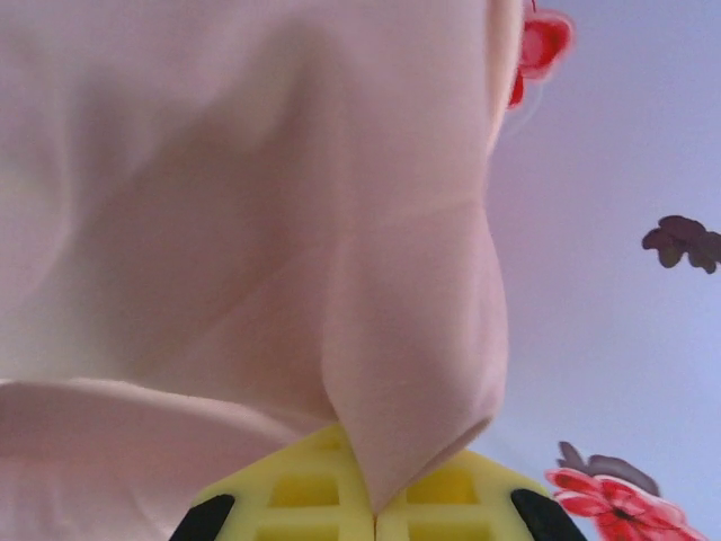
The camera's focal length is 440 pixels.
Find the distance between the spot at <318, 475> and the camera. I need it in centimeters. 7.0
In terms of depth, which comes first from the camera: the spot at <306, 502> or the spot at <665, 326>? spot at <306, 502>
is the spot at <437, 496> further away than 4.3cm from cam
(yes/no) yes
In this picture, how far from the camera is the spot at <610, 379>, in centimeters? 30.8
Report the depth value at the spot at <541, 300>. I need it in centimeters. 33.2
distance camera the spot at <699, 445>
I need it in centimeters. 27.5
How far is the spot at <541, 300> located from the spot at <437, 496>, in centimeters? 28.8
